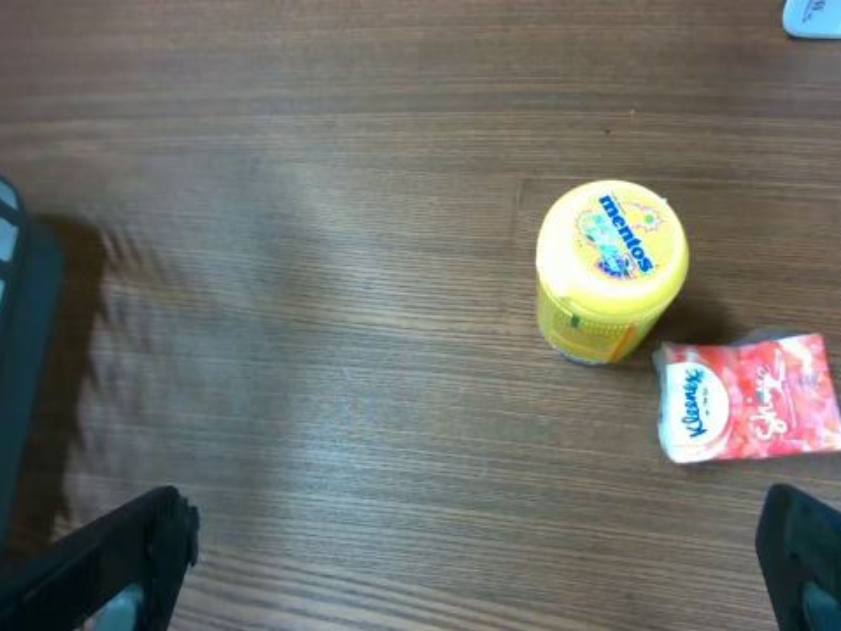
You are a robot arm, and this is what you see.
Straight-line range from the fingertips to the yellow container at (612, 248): 5.3 inches.
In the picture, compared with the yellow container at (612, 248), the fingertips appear lower.
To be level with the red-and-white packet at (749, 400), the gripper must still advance 5.3 inches.
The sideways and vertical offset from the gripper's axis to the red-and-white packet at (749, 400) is 4.7 inches to the right and 2.7 inches down.
